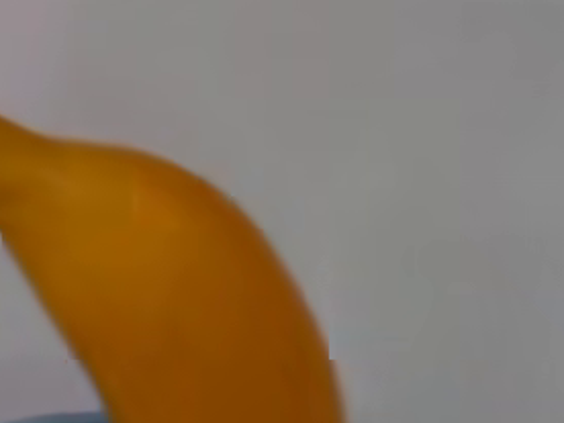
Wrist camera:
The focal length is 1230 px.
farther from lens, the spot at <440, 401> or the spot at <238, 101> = spot at <238, 101>
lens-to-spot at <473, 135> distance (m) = 0.361
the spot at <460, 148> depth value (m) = 0.360
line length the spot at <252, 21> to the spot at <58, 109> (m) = 0.069
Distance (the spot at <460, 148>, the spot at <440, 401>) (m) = 0.077
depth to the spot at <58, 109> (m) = 0.394
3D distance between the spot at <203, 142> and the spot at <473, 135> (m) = 0.081
